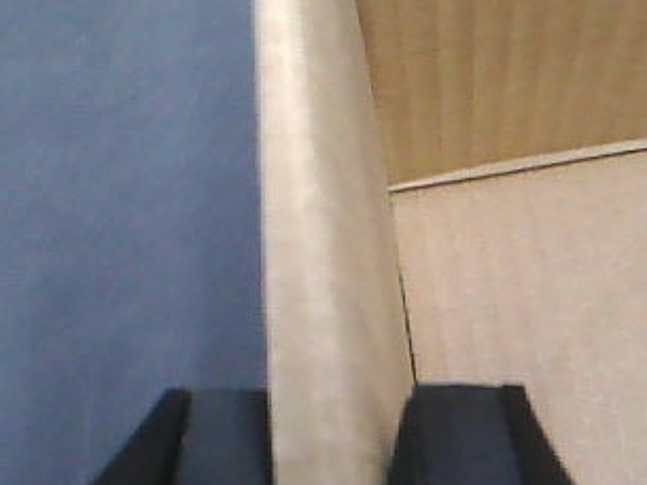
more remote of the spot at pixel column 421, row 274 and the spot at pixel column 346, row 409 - The spot at pixel column 421, row 274.
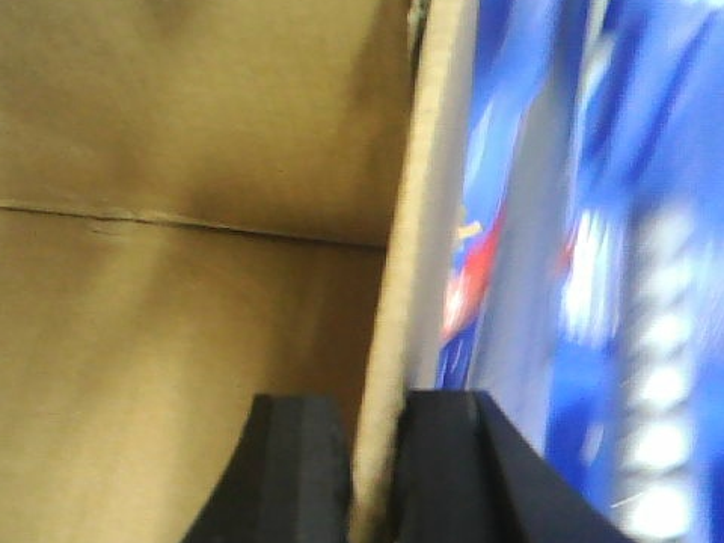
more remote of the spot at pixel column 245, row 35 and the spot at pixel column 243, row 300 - The spot at pixel column 243, row 300.
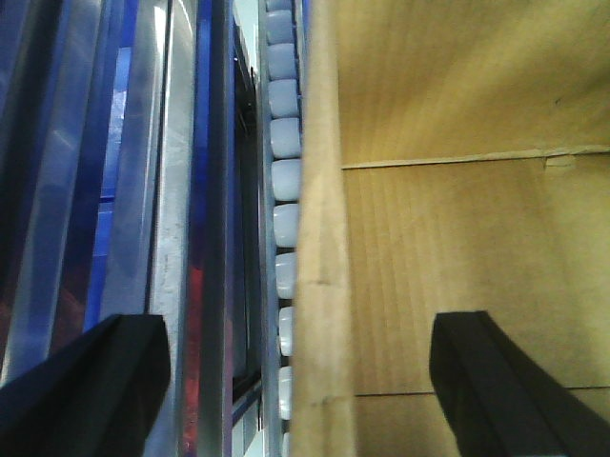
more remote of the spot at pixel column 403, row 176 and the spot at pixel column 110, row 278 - The spot at pixel column 403, row 176.
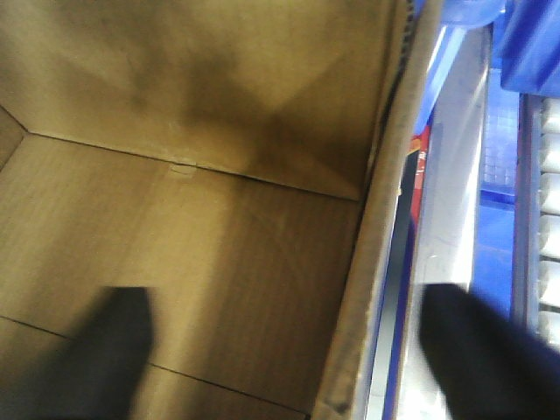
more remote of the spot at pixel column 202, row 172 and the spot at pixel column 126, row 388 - The spot at pixel column 202, row 172.
